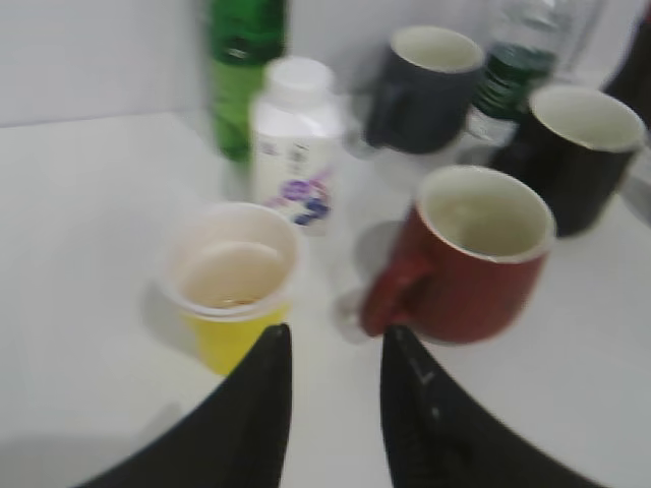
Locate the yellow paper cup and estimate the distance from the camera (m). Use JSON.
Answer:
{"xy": [232, 284], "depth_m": 0.285}

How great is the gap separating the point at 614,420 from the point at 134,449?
265 millimetres

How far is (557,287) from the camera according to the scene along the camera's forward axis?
354 mm

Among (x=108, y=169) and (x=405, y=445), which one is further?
(x=108, y=169)

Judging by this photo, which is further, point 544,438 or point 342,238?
point 342,238

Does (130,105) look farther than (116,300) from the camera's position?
Yes

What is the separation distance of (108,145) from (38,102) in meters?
0.067

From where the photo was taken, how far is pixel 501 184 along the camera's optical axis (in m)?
0.308

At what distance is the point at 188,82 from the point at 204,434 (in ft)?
1.369

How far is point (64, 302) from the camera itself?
0.316 m

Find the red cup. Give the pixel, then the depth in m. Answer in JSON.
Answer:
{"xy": [470, 259], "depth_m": 0.261}

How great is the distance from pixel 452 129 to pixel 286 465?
0.302 m

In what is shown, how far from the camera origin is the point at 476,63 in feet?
1.341

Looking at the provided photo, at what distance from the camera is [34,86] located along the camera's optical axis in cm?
40.9

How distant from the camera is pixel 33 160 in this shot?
40.4 centimetres

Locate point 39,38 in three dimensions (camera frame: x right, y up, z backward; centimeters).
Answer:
(-21.7, 14.4, -38.3)

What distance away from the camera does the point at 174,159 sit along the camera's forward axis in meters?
0.418

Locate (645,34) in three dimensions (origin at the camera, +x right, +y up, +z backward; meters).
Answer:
(0.268, 0.162, -0.423)

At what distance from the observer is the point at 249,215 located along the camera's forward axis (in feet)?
0.908
